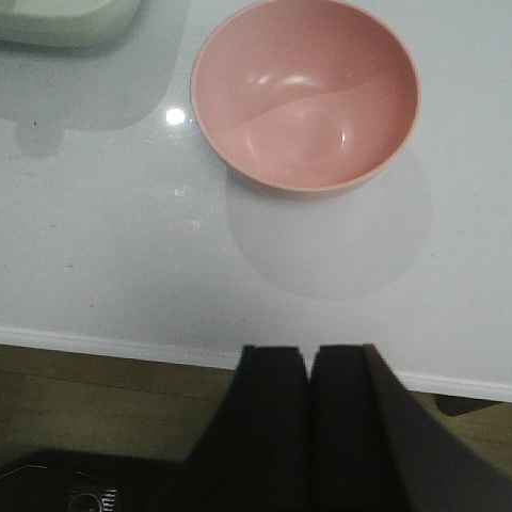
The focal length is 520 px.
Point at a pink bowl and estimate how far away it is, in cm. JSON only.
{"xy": [306, 84], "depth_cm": 35.7}
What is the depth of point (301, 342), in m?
0.313
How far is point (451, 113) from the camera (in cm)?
37.3
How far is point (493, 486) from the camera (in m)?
0.068
